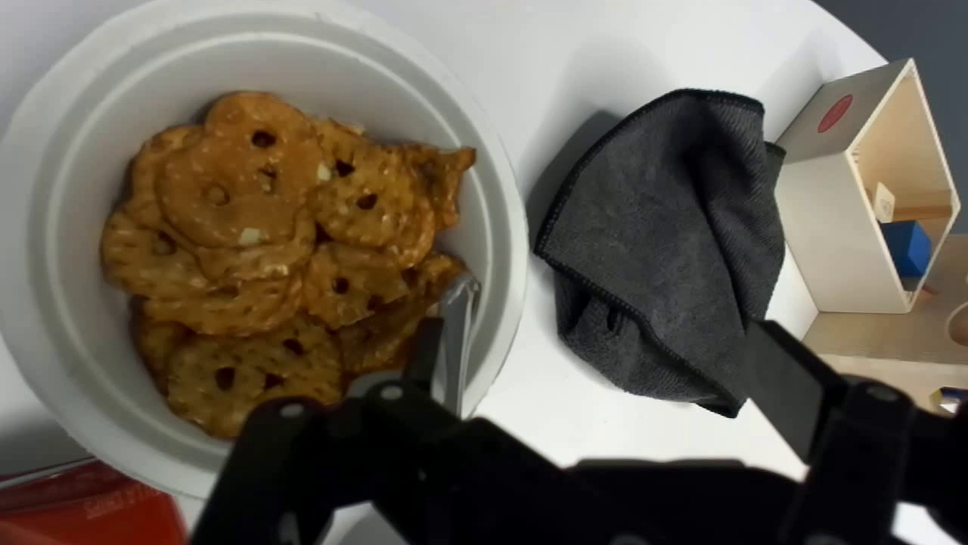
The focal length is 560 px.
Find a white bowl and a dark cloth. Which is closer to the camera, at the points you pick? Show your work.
White bowl: pixel (183, 51), depth ≈ 15.9 cm
Dark cloth: pixel (660, 244), depth ≈ 28.7 cm
Compare the depths: 15.9 < 28.7
Closer: white bowl
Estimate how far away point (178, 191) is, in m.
0.168
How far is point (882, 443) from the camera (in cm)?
9.2
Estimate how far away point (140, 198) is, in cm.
16.6
